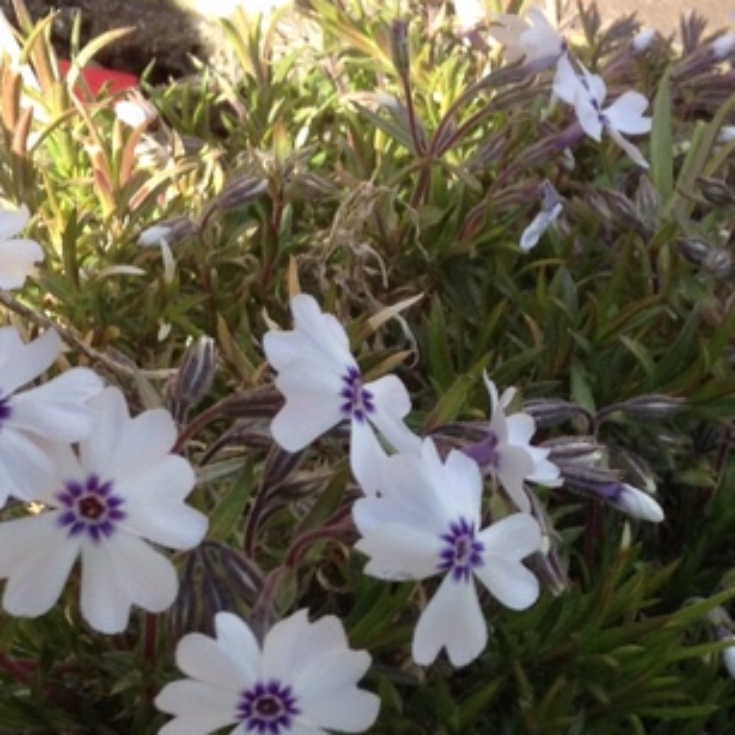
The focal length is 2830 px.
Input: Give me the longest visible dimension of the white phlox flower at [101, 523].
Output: 2.1 cm.
